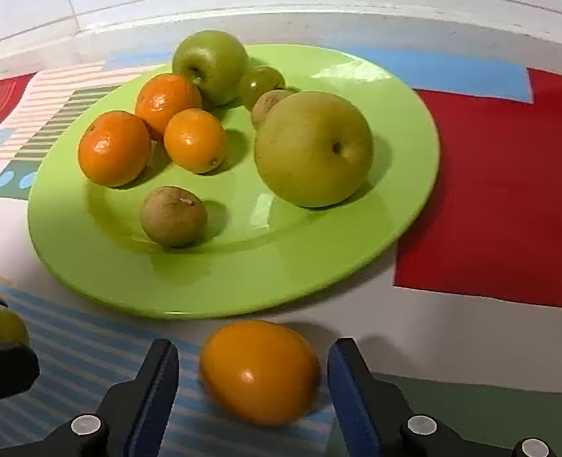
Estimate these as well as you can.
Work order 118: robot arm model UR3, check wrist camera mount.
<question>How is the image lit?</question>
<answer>Fairly bright, with soft shadows</answer>
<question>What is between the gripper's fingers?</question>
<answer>An orange fruit is between the black gripper fingers.</answer>
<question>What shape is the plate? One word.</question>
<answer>Round</answer>
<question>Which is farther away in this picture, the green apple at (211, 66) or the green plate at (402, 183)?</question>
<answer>the green apple</answer>
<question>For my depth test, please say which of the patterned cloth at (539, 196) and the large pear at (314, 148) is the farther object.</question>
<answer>the patterned cloth</answer>
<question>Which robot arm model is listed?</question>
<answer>UR3</answer>
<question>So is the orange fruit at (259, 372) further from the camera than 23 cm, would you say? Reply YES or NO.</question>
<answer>NO</answer>
